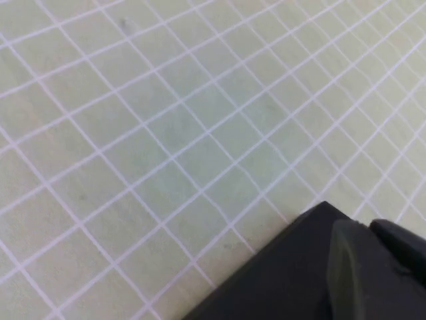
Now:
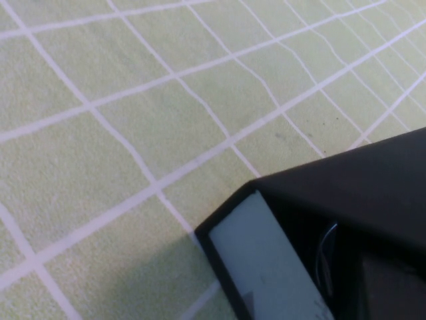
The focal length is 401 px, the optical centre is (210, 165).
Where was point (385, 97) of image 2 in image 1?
[319, 183]
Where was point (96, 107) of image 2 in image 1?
[119, 264]
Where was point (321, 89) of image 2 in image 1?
[265, 195]
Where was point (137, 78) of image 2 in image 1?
[141, 234]
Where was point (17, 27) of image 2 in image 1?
[76, 223]
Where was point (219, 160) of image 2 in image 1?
[188, 278]
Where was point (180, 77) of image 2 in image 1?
[166, 224]
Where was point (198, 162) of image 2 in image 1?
[175, 283]
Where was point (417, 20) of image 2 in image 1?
[374, 78]
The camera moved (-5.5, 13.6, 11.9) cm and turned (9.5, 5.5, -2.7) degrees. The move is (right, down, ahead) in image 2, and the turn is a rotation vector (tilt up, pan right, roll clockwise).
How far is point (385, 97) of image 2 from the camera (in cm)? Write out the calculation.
Same point in image 1: (319, 183)
Lens distortion: small
Without the rotation = (319, 183) rotated by (-9.5, -5.5, 2.7) degrees = (278, 254)
Parallax in y = 254 - 97 = 157 px
Pixels from centre = 254 - 165 = 89 px
Depth = (focal length × move down - pixels from centre × move ahead) / parallax = (401 × 13.6 - 89 × 11.9) / 157 = (5453.6 - 1059.1) / 157 = 4394.5 / 157 = 28.0 cm
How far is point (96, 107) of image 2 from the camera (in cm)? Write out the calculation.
Same point in image 1: (119, 264)
Lens distortion: small
Without the rotation = (119, 264) rotated by (-9.5, -5.5, 2.7) degrees = (64, 336)
Parallax in y = 336 - 107 = 229 px
Pixels from centre = 336 - 165 = 171 px
Depth = (focal length × move down - pixels from centre × move ahead) / parallax = (401 × 13.6 - 171 × 11.9) / 229 = (5453.6 - 2034.9) / 229 = 3418.7 / 229 = 14.9 cm
